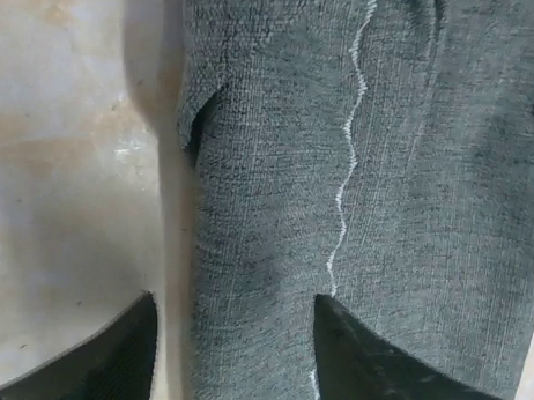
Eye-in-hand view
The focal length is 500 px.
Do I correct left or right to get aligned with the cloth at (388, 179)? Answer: right
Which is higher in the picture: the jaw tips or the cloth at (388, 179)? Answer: the cloth at (388, 179)
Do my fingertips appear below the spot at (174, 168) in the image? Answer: yes
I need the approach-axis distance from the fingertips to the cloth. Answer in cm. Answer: approx. 4.5 centimeters
